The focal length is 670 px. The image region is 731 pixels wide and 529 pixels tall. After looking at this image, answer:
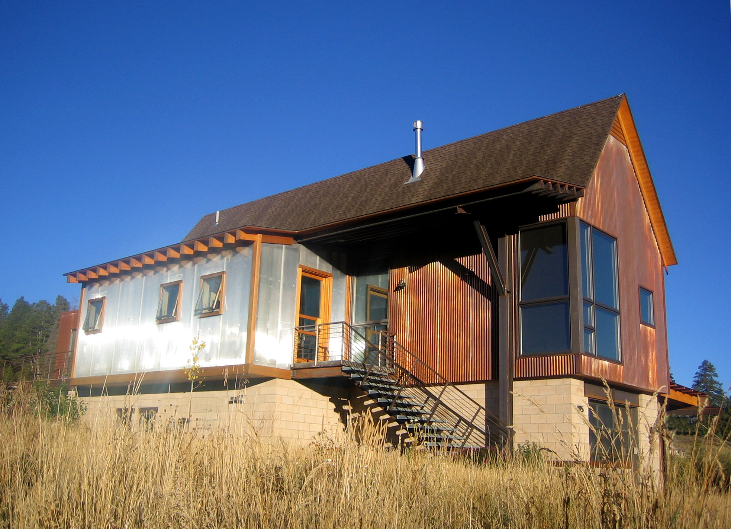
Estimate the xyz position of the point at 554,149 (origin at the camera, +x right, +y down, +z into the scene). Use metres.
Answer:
(3.97, -2.41, 14.10)

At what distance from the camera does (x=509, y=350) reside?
41.1 ft

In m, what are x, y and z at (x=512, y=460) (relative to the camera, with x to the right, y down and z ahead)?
(1.70, 2.27, 7.79)

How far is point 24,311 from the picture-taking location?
7938 centimetres

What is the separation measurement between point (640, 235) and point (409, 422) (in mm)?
7269

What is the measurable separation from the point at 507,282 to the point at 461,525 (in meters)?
7.90

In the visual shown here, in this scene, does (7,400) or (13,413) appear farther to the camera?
(7,400)

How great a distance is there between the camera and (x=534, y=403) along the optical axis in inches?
180

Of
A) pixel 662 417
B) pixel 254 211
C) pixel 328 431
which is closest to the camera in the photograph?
pixel 662 417

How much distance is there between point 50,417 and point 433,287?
27.1ft

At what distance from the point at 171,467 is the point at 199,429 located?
4.75ft

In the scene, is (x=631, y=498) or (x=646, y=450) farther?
(x=646, y=450)

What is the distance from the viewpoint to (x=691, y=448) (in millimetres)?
4258

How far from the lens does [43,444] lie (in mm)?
6473

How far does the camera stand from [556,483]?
17.8 feet

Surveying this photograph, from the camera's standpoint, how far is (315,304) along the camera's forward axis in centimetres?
1571

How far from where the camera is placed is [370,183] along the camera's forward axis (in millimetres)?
17781

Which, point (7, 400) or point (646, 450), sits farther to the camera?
point (646, 450)

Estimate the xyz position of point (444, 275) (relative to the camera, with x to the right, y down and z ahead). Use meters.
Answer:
(1.70, 0.24, 14.57)

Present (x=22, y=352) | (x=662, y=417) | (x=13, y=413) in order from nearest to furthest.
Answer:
(x=662, y=417), (x=13, y=413), (x=22, y=352)

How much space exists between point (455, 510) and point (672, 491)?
2.13 metres

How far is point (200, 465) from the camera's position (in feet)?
20.2

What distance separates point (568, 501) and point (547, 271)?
855cm
